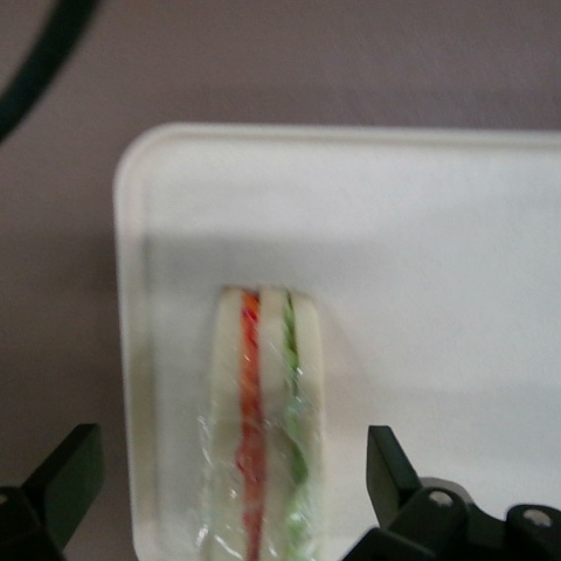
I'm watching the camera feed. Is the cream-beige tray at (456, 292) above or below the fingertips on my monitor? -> above
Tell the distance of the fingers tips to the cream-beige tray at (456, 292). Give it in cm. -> 12.8 cm
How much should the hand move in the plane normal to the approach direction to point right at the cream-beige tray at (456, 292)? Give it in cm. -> 10.3 cm right; 3.9 cm up
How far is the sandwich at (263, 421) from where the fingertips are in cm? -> 2.5 cm
